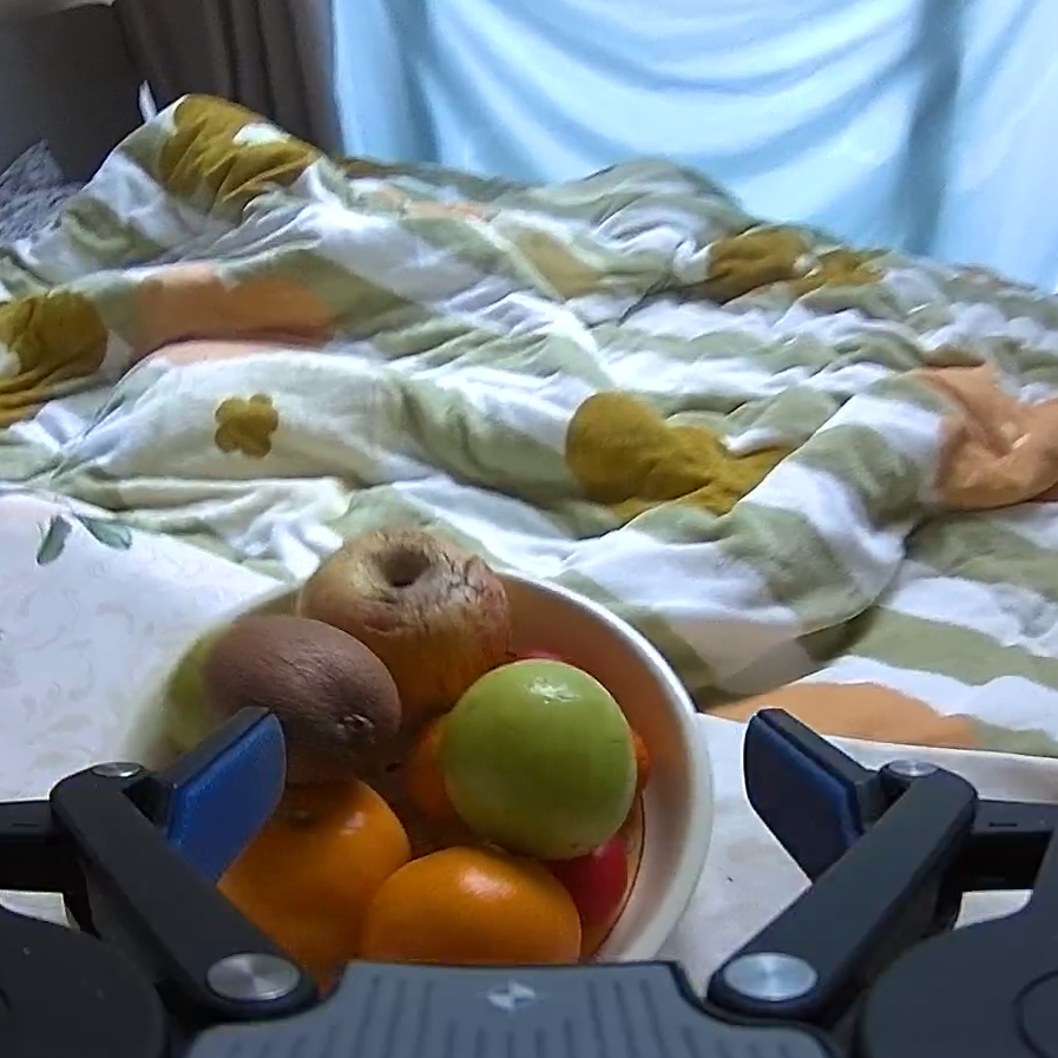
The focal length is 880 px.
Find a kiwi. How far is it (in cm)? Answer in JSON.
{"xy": [307, 690], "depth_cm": 22.2}
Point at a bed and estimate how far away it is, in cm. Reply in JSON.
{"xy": [495, 401], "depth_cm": 74.9}
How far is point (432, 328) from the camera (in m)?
0.89
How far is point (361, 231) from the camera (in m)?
0.90
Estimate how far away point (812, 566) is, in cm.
56.1
